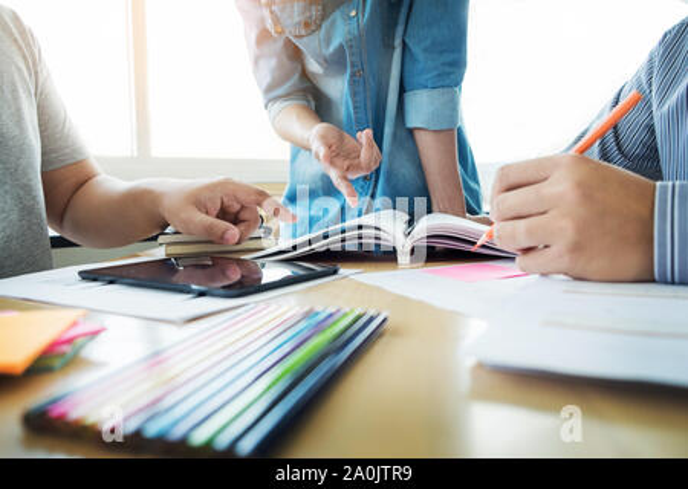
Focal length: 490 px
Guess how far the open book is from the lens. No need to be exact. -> ~54 centimeters
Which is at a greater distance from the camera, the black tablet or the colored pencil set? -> the black tablet
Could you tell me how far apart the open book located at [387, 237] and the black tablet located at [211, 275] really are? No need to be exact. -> ~20 centimeters
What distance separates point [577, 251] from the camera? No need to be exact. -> ~39 centimeters
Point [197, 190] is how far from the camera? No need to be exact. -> ~62 centimeters
